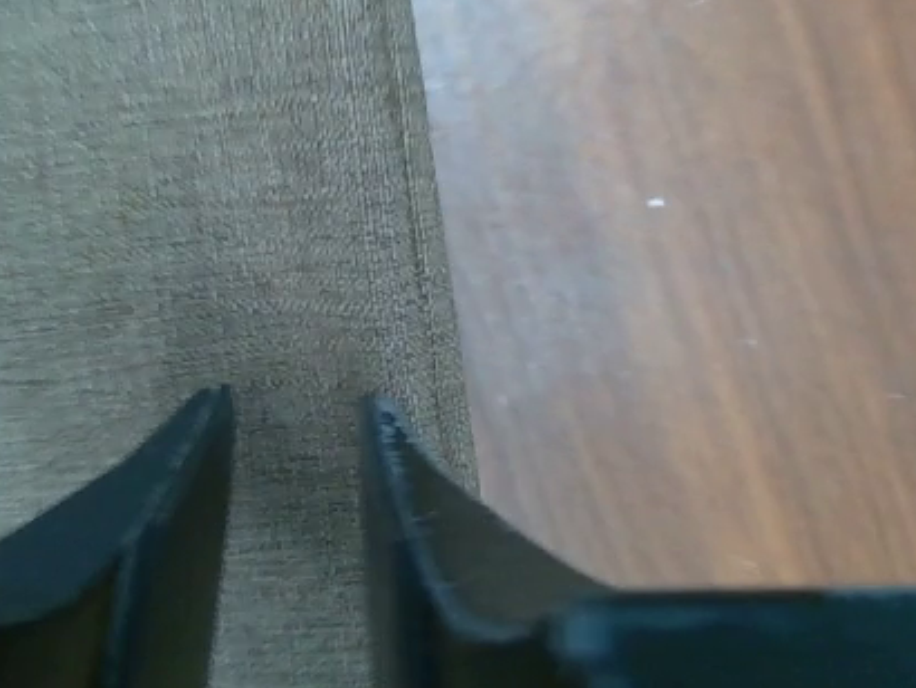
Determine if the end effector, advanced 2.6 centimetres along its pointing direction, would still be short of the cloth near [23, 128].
Yep
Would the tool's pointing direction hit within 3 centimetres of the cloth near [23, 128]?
Nope
